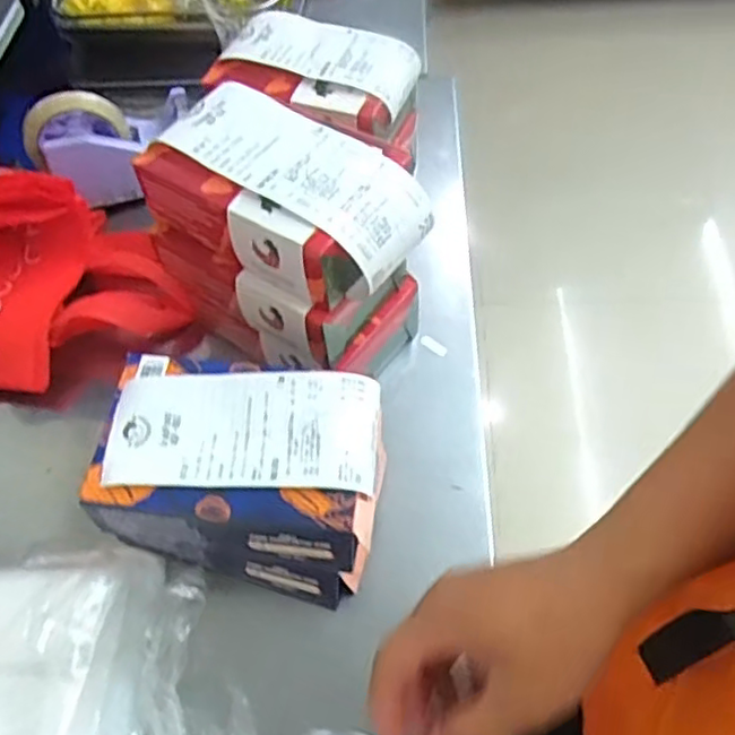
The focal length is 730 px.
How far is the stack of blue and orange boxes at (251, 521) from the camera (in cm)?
51.6
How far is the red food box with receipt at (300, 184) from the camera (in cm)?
52.9
